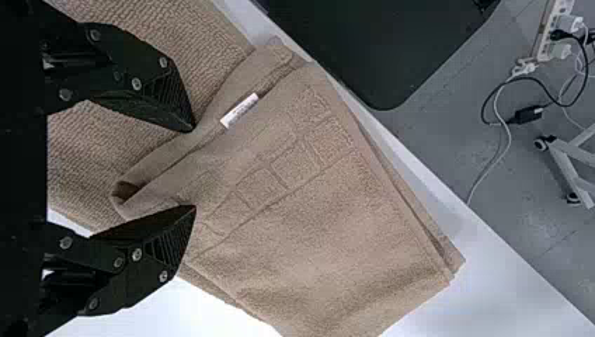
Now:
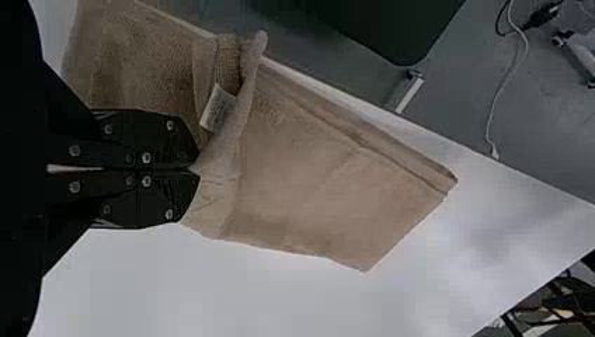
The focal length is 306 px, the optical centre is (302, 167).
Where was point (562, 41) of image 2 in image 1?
[544, 145]
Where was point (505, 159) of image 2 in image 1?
hidden
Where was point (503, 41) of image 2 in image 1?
[487, 130]
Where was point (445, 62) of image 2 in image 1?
[427, 135]
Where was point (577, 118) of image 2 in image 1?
[556, 233]
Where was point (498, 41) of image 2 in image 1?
[483, 129]
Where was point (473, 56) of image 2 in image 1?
[456, 137]
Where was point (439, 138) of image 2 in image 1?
[363, 114]
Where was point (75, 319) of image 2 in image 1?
out of view
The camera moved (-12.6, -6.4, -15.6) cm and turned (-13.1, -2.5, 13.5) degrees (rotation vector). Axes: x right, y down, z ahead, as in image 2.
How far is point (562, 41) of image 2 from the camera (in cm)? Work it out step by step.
Same point in image 1: (544, 145)
Lens distortion: small
Corrected for the turn = (544, 145) rotated by (13.1, 2.5, -13.5) degrees = (562, 5)
Shift in y = 5 - 41 = -36 px
Pixels from centre = 5 - 167 = -162 px
Depth = (focal length × move down - pixels from centre × move ahead) / shift = (306 × (-6.4) - (-162) × (-15.6)) / (-36) = (-1958.4 - 2527.2) / (-36) = -4485.6 / (-36) = 124.6 cm
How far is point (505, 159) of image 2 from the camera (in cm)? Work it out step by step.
Same point in image 1: hidden, so can't triangulate
Estimated depth ≈ 169.2 cm
